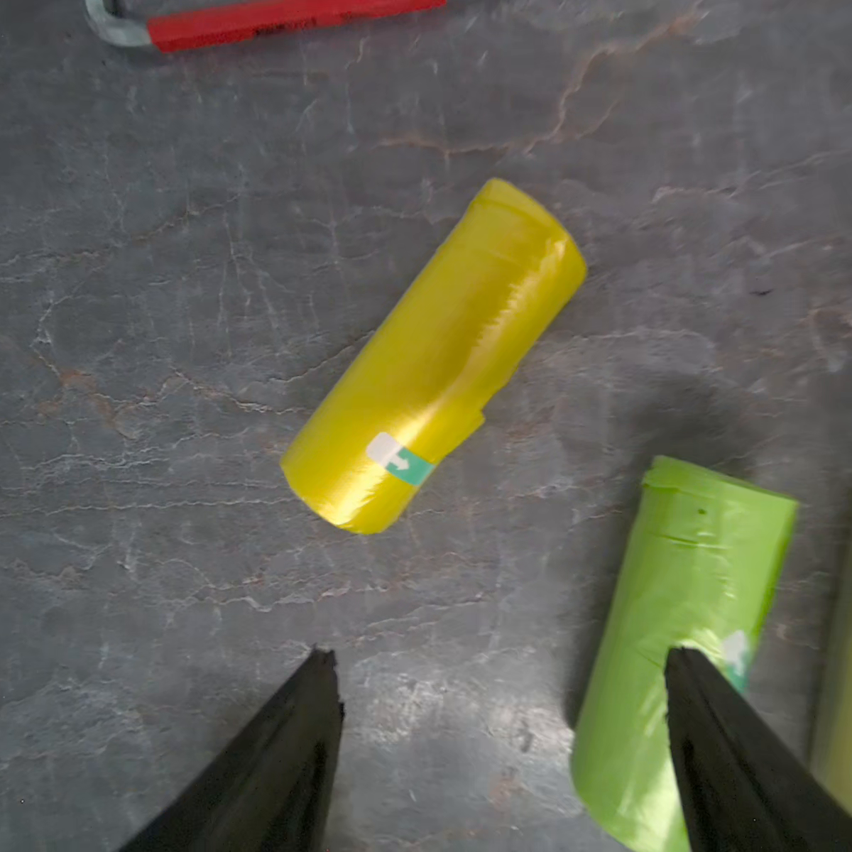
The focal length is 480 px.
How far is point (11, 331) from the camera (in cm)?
21.6
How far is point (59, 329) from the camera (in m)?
0.215
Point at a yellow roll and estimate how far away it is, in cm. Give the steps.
Pixel: (400, 410)
Edges: (323, 517), (549, 214)
Span in pixels = sqrt((549 - 323)^2 + (517 - 214)^2) = 378 px
True span ≈ 12.5 cm
Distance from the camera = focal length * true span / span in pixels = 480 * 12.5 / 378 = 15.9 cm
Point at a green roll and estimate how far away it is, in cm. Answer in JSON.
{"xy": [713, 527], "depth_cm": 16.3}
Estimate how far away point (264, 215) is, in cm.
21.0
